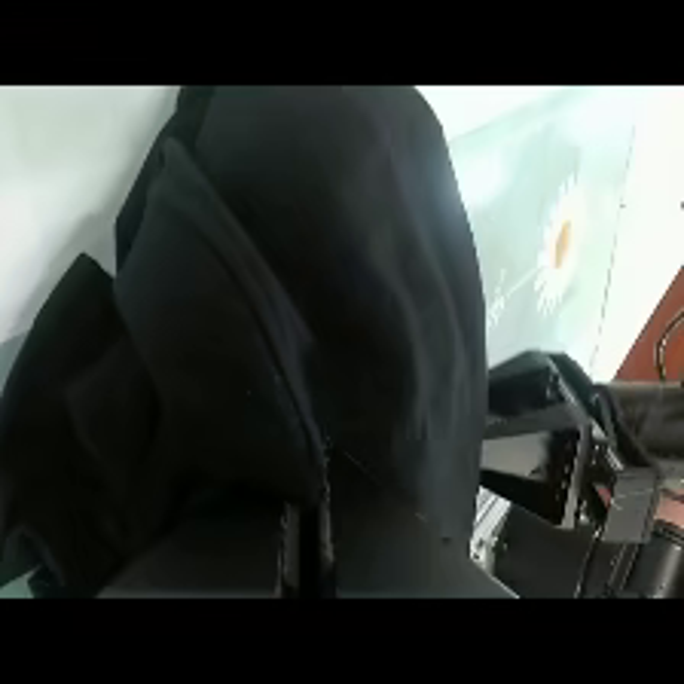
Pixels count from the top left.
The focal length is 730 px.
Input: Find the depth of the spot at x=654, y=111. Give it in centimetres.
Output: Estimated at 72.9 centimeters.
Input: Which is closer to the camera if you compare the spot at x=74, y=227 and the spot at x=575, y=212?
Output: It looks like the spot at x=74, y=227 is nearer.
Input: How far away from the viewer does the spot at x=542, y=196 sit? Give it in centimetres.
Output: 52.0 centimeters from the camera.
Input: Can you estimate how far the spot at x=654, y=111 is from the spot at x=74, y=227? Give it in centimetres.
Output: About 69.2 centimeters apart.
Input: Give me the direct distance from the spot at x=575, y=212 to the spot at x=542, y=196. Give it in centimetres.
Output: Best guess: 9.2 centimeters.
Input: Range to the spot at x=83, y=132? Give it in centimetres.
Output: Roughly 20.0 centimeters from the viewpoint.
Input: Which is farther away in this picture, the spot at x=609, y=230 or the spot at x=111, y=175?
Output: I think the spot at x=609, y=230.
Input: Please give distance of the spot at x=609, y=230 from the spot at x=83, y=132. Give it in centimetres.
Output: The distance is about 61.1 centimeters.
